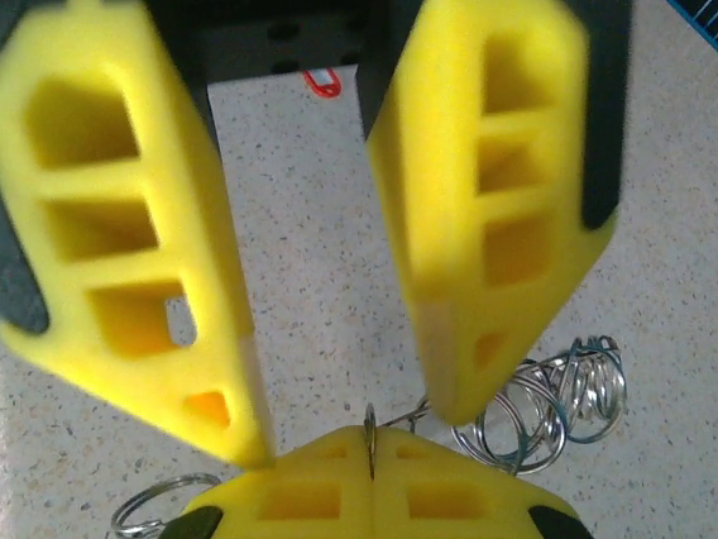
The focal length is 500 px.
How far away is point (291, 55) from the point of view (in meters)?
0.102

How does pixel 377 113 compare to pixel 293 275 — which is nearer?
pixel 377 113

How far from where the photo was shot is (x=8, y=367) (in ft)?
0.746

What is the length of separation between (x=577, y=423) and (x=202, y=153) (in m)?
0.263

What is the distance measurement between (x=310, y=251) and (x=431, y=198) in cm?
22.7

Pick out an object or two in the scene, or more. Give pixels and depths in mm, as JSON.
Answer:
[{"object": "red key", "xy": [322, 82], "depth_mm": 364}]

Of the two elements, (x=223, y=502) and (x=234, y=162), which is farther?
(x=234, y=162)

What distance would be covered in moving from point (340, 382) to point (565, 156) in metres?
0.207

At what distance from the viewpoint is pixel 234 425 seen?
0.066m

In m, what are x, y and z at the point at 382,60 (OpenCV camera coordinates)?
(0.004, -0.035, 0.084)

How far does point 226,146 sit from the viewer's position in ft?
1.043

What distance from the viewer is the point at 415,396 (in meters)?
0.259

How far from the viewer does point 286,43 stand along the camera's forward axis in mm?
99

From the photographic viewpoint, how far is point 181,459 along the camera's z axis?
222mm

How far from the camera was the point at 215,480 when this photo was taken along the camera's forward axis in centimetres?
22.1

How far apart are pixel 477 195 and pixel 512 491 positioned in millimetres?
40

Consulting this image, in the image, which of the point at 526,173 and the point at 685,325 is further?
the point at 685,325

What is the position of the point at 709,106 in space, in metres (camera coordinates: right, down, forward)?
(0.333, -0.154, 0.459)
